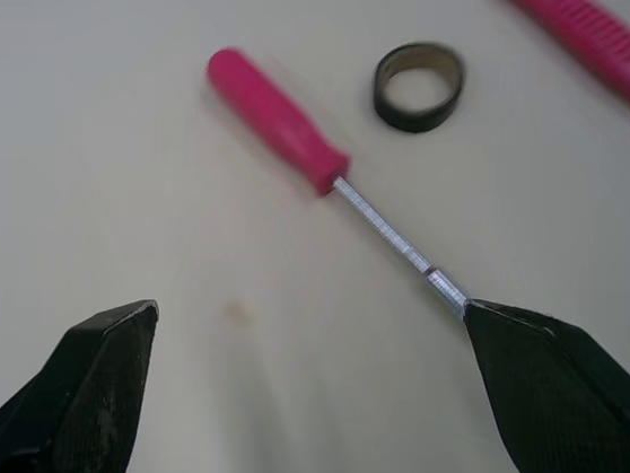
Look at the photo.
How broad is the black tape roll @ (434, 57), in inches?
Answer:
I'd estimate 1.4 in.
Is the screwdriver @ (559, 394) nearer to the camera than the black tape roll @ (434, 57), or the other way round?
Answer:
The screwdriver.
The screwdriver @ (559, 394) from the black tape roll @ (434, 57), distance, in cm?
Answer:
Approximately 17.5 cm.
